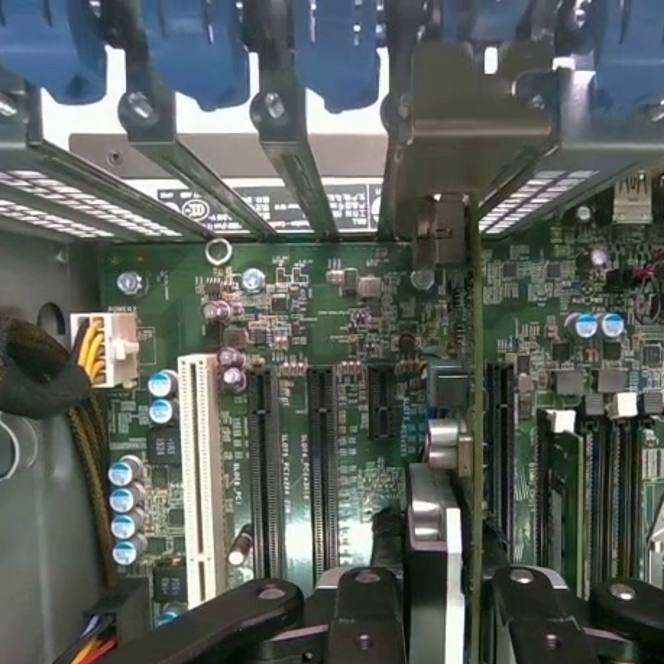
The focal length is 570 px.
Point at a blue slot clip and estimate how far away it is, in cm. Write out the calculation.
Pixel: (333, 51)
Edges: (294, 58), (377, 54)
Span in pixels = √((377 − 294)² + (58 − 54)²) = 83 px
Actual span ≈ 1.1 cm
Depth = focal length × actual span ÷ span in pixels = 570 × 1.1 ÷ 83 = 7.6 cm
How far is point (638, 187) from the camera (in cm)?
18.5
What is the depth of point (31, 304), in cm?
16.5
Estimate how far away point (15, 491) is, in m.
0.158
